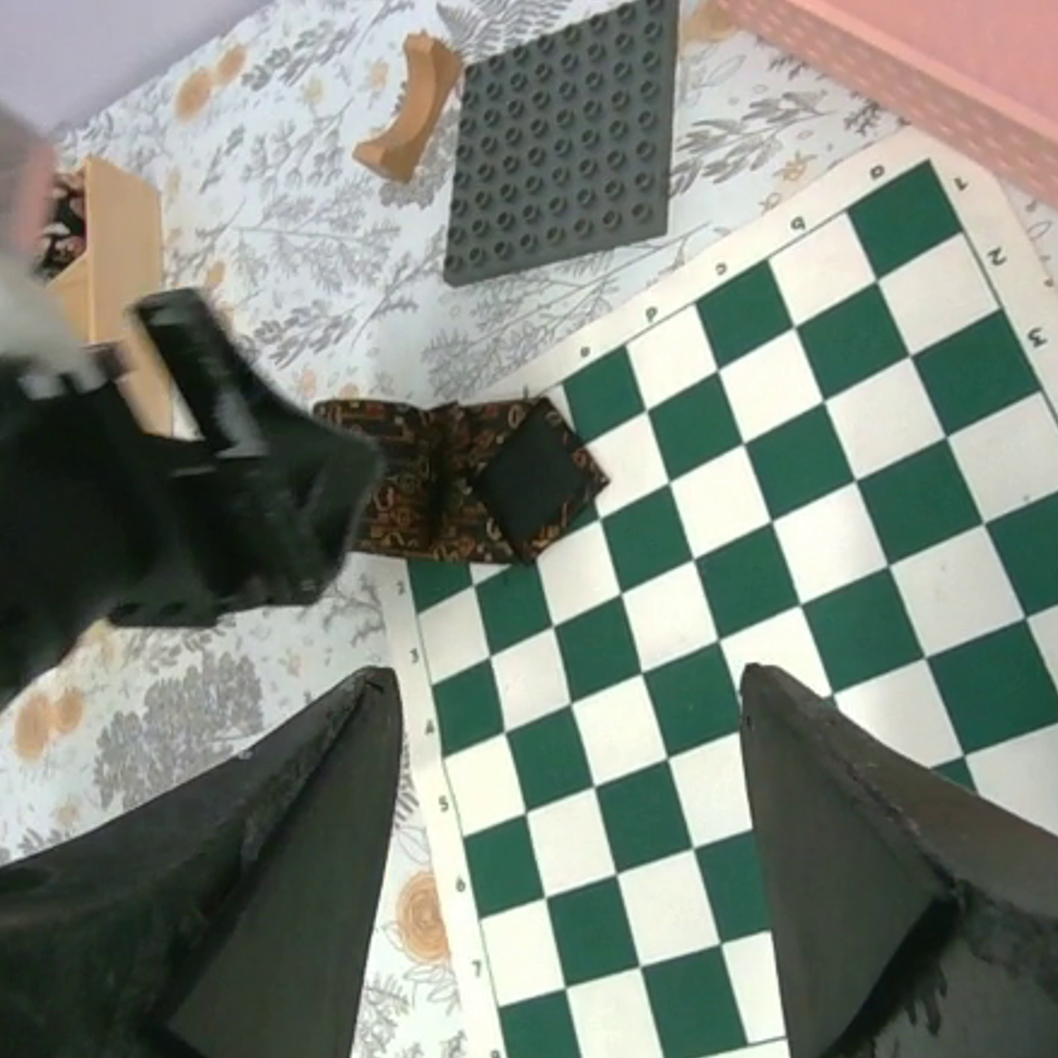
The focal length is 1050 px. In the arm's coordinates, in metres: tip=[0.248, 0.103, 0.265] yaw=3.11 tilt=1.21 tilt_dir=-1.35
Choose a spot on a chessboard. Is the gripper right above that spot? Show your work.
Chessboard: at (880, 521)
Where the gripper would land: (993, 777)
Gap right in the image: about -0.031 m
Gap up in the image: about 0.097 m
Image right, in the arm's axes = (cos(yaw), sin(yaw)) = (cos(3.11), sin(3.11)) = (-1.000, 0.032)
Image up, in the arm's axes = (-sin(yaw), cos(yaw)) = (-0.032, -1.000)
Move = gap right * image right + gap up * image up = -0.031 * (-1.000, 0.032) + 0.097 * (-0.032, -1.000) = (0.028, -0.098) m
New position = tip + move = (0.248, 0.103) + (0.028, -0.098) = (0.276, 0.005) m
Length of the move = sqrt(0.028^2 + (-0.098)^2) = 0.102 m
Lined up (within 0.02 m)? 0.102 >= 0.02, so no
